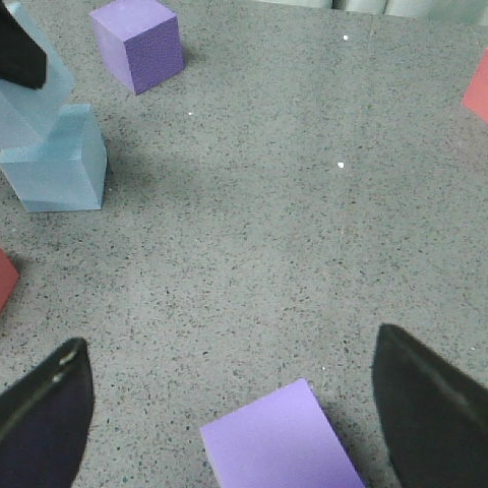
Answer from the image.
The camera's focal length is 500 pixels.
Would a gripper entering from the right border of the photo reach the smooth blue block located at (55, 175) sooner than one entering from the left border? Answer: no
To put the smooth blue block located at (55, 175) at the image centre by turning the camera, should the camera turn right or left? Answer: left
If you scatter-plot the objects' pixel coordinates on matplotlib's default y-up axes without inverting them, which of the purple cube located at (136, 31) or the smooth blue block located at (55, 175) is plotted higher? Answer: the smooth blue block
